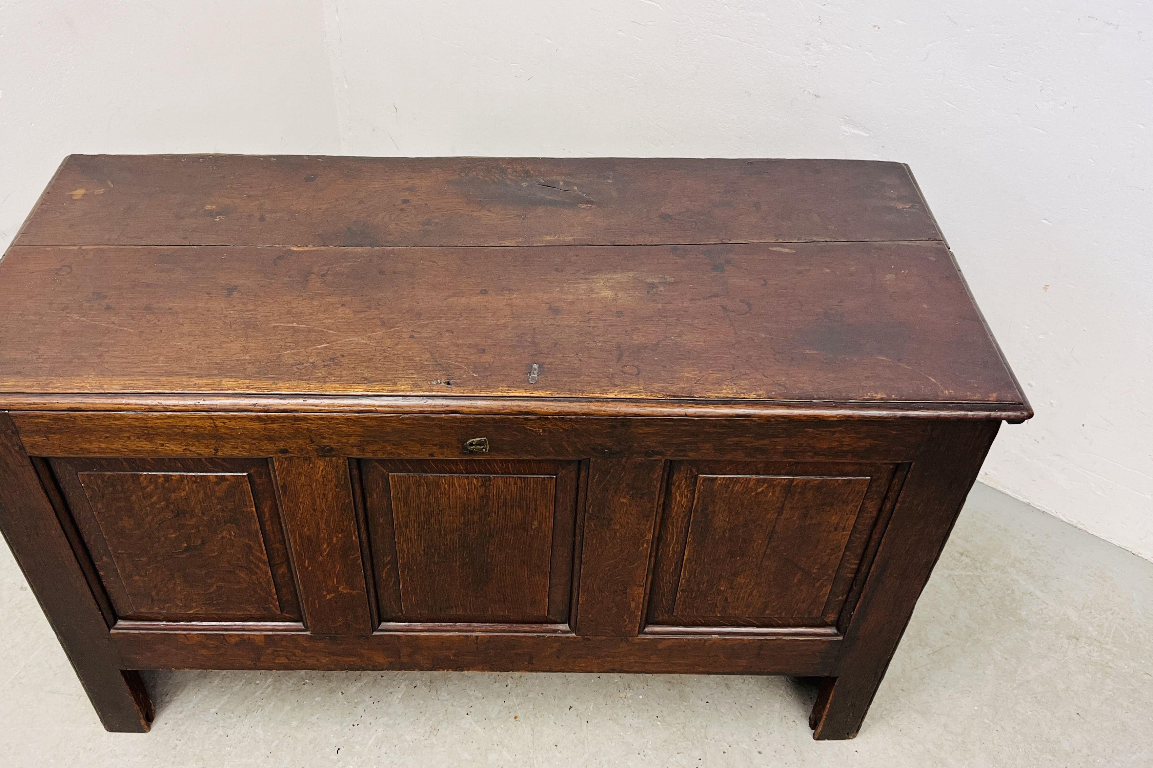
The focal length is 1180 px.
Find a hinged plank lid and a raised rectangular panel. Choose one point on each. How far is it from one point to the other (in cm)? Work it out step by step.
Hinged plank lid: at (477, 303), depth ≈ 136.3 cm
Raised rectangular panel: at (181, 536), depth ≈ 140.1 cm
Offset across the image ≈ 44.7 cm
Depth offset = 140.1 − 136.3 = 3.8 cm
Total distance = √(offset across the image² + depth offset²) = √(44.7² + 3.8²) = 44.9 cm
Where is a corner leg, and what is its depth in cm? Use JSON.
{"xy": [48, 564], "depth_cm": 141.2}
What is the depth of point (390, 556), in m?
1.429
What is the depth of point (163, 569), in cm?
143.6
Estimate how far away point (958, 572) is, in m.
1.846
